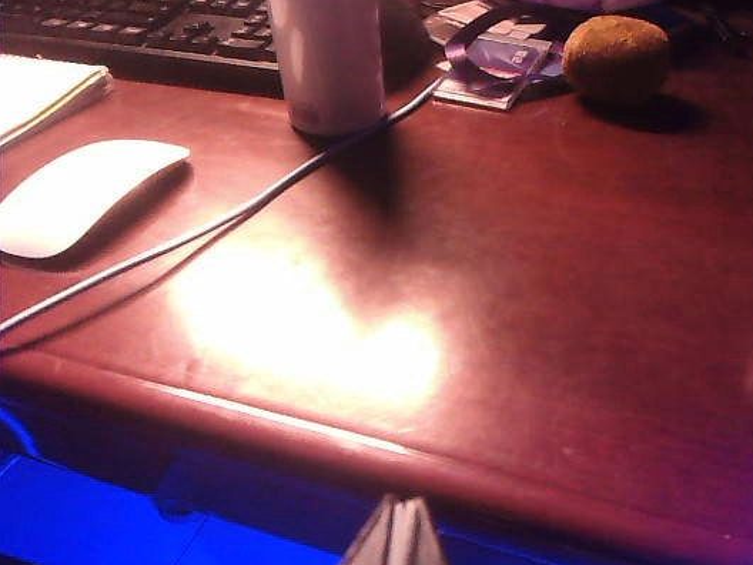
[request] Would the kiwi at (615,57) be left of centre in a horizontally flipped copy of this image?
[reply] yes
[request] Laying a cloth over one half of the frame, right or left, which half leaves the kiwi at (615,57) covered?
[reply] right
